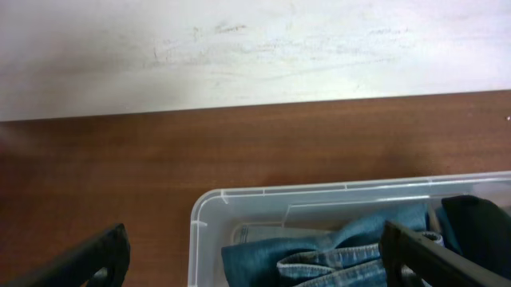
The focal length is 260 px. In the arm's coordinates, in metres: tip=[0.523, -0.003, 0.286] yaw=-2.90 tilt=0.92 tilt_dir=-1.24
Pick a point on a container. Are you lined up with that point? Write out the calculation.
Container: pixel (316, 206)
Spot straight below the gripper: (274, 258)
Error right in the image ≈ 0.047 m
Error up in the image ≈ 0.052 m
Image right, in the arm's axes = (cos(yaw), sin(yaw)) = (cos(-2.90), sin(-2.90)) = (-0.971, -0.239)
Image up, in the arm's axes = (-sin(yaw), cos(yaw)) = (0.239, -0.971)
Move = error right · image right + error up · image up = 0.047 · (-0.971, -0.239) + 0.052 · (0.239, -0.971) = (-0.033, -0.062) m
Goal = tip + move = (0.523, -0.003) + (-0.033, -0.062) = (0.490, -0.065) m
Distance to move = √((-0.033)² + (-0.062)²) = 0.070 m
Lined up (within 0.02 m)? 0.070 ≥ 0.02, so no
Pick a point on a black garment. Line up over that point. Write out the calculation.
Black garment: pixel (480, 222)
Spot straight below the gripper: (274, 258)
Error right in the image ≈ 0.194 m
Error up in the image ≈ 0.030 m
Image right, in the arm's axes = (cos(yaw), sin(yaw)) = (cos(-2.90), sin(-2.90)) = (-0.971, -0.239)
Image up, in the arm's axes = (-sin(yaw), cos(yaw)) = (0.239, -0.971)
Move = error right · image right + error up · image up = 0.194 · (-0.971, -0.239) + 0.030 · (0.239, -0.971) = (-0.181, -0.075) m
Goal = tip + move = (0.523, -0.003) + (-0.181, -0.075) = (0.342, -0.078) m
Distance to move = √((-0.181)² + (-0.075)²) = 0.196 m
Lined up before moving (within 0.02 m)? 0.196 ≥ 0.02, so no
